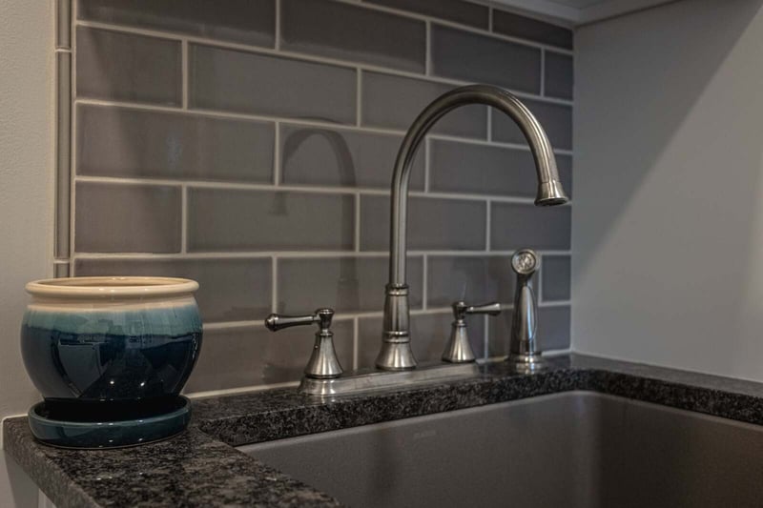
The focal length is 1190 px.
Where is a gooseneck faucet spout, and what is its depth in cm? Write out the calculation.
Pixel: (399, 208)
Edge pixels: (376, 362), (507, 93)
Span in pixels = √((507 - 376)² + (362 - 93)²) = 299 px
Physical span ≈ 33.9 cm
Distance = focal length × physical span / span in pixels = 1190 × 33.9 / 299 = 134.9 cm
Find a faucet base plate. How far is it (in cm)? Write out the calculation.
Pixel: (385, 379)
Edge pixels: (299, 389), (479, 368)
Span in pixels = √((479 - 299)² + (389 - 368)²) = 181 px
Physical span ≈ 20.1 cm
Distance = focal length × physical span / span in pixels = 1190 × 20.1 / 181 = 132.1 cm
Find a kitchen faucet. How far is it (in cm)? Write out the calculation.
Pixel: (397, 288)
Edge pixels: (365, 391), (523, 105)
Span in pixels = √((523 - 365)² + (391 - 105)²) = 327 px
Physical span ≈ 36.9 cm
Distance = focal length × physical span / span in pixels = 1190 × 36.9 / 327 = 134.3 cm
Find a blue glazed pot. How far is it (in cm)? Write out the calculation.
Pixel: (111, 340)
Edge pixels: (21, 350), (200, 333)
Span in pixels = √((200 - 21)² + (350 - 333)²) = 180 px
Physical span ≈ 16.0 cm
Distance = focal length × physical span / span in pixels = 1190 × 16.0 / 180 = 105.8 cm
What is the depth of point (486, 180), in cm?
153.7
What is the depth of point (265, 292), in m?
1.327
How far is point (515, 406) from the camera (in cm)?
141.2
